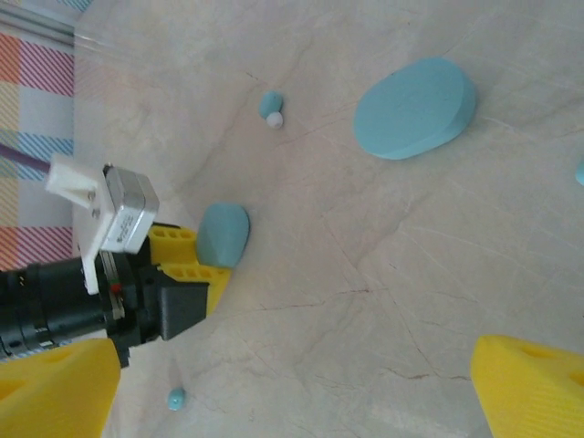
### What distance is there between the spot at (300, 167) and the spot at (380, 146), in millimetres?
I'd say 83 mm.

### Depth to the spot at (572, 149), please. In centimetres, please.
About 15.0 cm from the camera.

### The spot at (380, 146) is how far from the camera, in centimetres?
About 18.5 cm from the camera.

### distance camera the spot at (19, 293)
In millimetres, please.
It's roughly 224 mm from the lens.

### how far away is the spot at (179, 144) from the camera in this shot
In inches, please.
It's about 15.0 in away.

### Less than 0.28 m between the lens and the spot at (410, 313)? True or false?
True.

